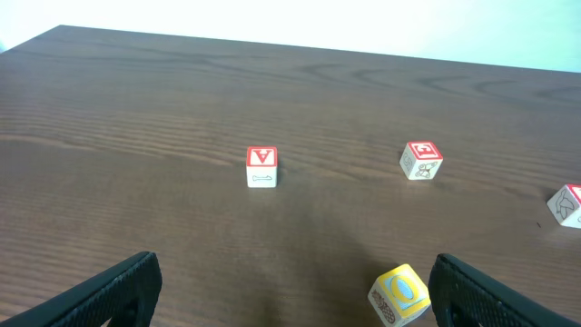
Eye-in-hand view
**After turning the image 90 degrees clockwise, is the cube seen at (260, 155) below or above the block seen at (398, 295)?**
Above

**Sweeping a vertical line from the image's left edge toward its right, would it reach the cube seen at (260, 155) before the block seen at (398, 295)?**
Yes

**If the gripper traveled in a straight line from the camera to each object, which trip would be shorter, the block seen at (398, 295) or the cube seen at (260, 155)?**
The block

